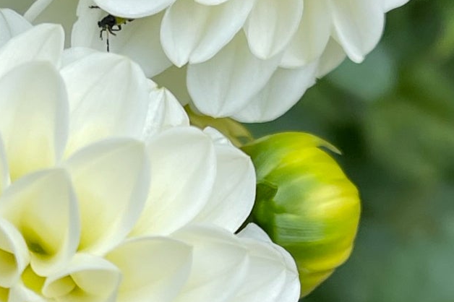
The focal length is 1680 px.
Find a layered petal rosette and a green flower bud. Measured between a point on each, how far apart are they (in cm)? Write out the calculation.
Layered petal rosette: pixel (25, 271), depth ≈ 28.4 cm
Green flower bud: pixel (304, 202), depth ≈ 30.2 cm
Offset across the image ≈ 5.1 cm
Depth offset = 30.2 - 28.4 = 1.8 cm
Distance = √(offset across the image² + depth offset²) = √(5.1² + 1.8²) = 5.4 cm
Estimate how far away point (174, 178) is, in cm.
28.2
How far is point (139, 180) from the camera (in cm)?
27.5
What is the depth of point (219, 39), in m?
0.296
